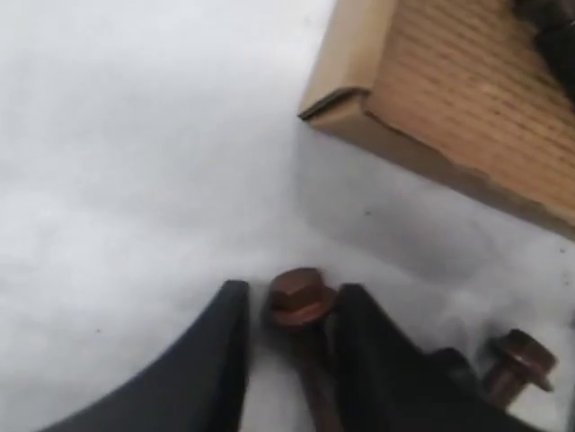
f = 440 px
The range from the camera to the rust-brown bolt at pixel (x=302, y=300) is 10.7 cm.
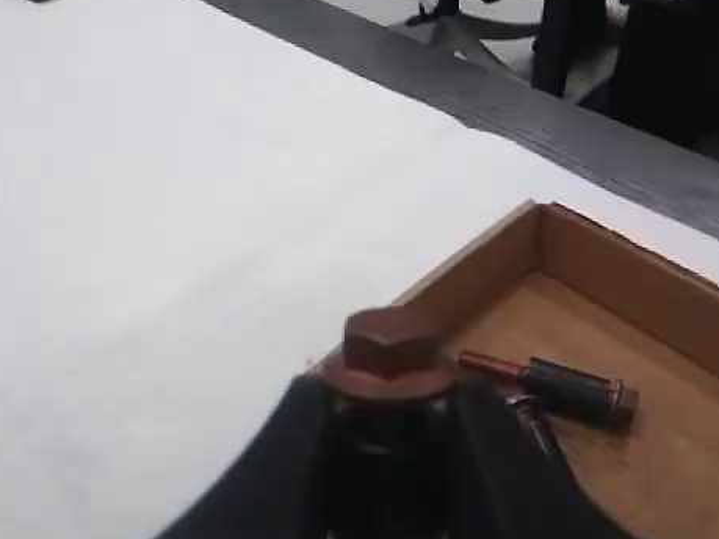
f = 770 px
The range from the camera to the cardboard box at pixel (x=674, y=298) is 33.4 cm.
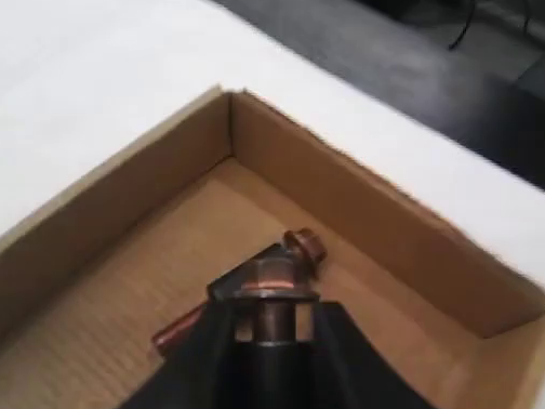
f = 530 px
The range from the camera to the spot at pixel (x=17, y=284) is 18.5 cm.
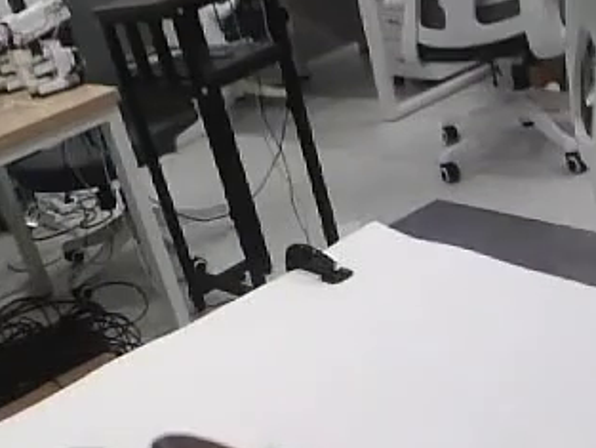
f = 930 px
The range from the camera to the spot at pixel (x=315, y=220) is 262.1 cm.
